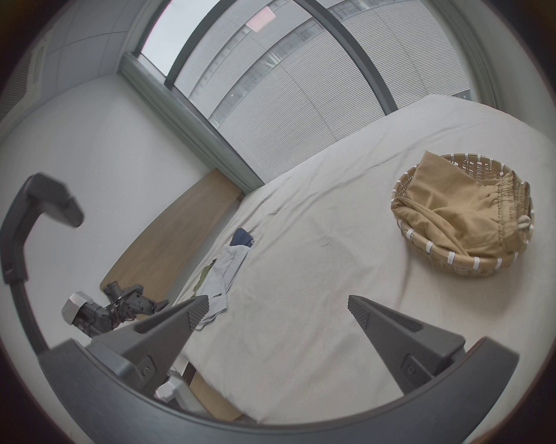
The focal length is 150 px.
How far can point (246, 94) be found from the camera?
3.474ft

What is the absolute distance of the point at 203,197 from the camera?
1.29m

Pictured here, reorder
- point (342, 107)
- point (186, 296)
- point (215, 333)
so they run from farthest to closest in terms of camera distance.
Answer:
point (342, 107), point (186, 296), point (215, 333)

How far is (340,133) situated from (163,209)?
5.149 ft

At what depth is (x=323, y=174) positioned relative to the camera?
2.459ft

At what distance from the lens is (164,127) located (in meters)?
1.21

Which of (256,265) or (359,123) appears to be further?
(359,123)

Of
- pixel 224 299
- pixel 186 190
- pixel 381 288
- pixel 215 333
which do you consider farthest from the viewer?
pixel 186 190

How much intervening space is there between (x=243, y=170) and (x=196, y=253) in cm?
91.6

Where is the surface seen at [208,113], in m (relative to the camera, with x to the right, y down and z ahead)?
(-0.706, -1.123, 1.250)

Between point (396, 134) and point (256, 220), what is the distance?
0.88 m

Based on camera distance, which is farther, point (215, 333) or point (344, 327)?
point (215, 333)

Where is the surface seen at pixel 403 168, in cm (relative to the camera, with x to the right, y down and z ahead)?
(39.9, -17.3, 37.4)

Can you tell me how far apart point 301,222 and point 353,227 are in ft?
0.73

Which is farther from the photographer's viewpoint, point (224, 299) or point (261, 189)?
point (261, 189)

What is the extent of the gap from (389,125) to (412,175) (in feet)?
2.23

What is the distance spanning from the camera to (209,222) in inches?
49.09

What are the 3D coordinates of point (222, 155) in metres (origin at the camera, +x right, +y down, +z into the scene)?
(-0.538, -0.666, 1.360)

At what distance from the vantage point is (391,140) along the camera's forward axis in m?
0.52

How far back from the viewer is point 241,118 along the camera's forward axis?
121.9 cm

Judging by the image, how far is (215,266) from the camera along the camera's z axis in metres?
0.73

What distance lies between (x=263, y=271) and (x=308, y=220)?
24.9cm

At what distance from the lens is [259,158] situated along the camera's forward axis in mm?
1441
